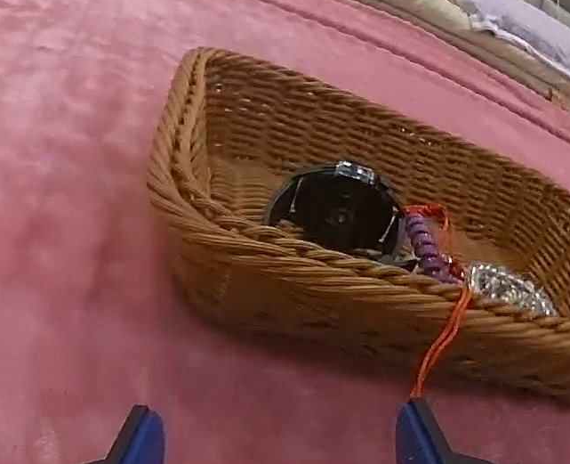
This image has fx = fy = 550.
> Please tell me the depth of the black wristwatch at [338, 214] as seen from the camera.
24.6 cm.
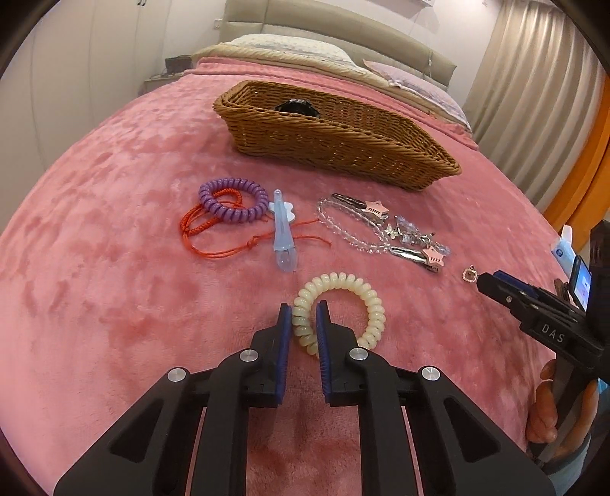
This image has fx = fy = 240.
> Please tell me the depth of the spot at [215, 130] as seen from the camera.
26.1 cm.
